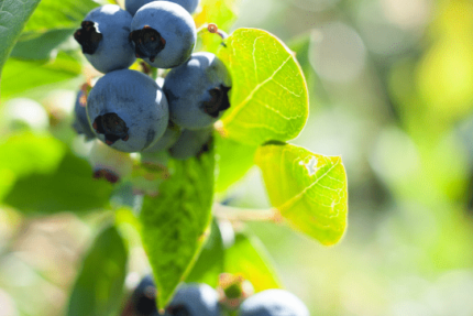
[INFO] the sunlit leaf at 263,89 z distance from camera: 13.4 centimetres
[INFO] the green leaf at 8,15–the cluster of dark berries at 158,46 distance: 2.6 centimetres
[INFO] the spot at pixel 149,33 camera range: 12.3 centimetres
